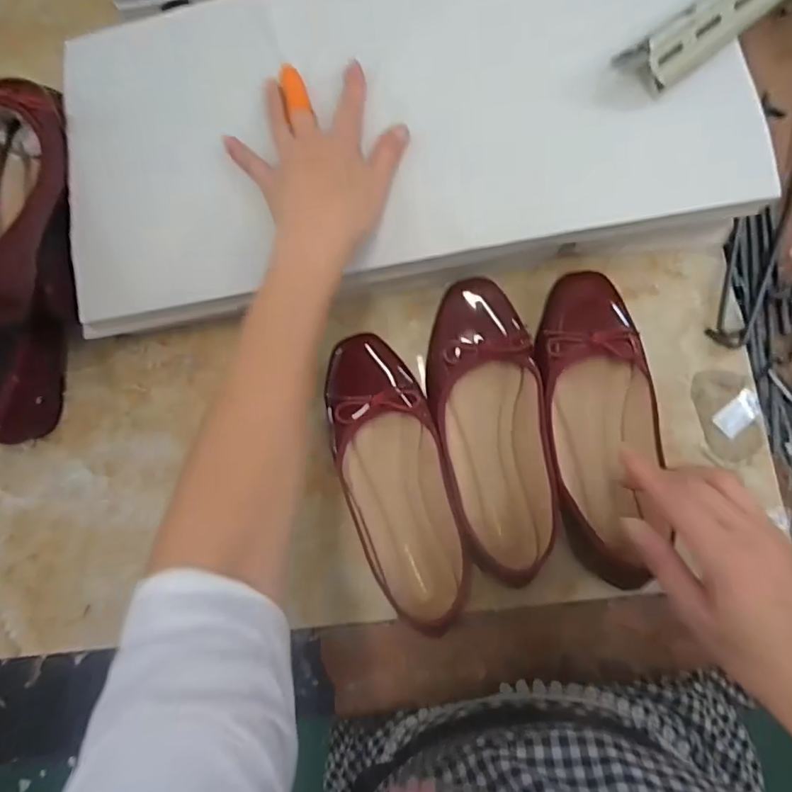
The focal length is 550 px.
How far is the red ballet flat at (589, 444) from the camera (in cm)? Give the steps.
Edges: (579, 271), (629, 590)
True span ≈ 25.3 cm
Span in the image = √((629 - 579)² + (590 - 271)²) = 323 px
Depth = focal length · true span / span in the image = 550 · 25.3 / 323 = 43.1 cm
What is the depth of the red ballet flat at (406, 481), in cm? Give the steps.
Edges: (354, 336), (438, 632)
True span ≈ 25.0 cm
Span in the image = √((438 - 354)² + (632 - 336)²) = 308 px
Depth = focal length · true span / span in the image = 550 · 25.0 / 308 = 44.6 cm
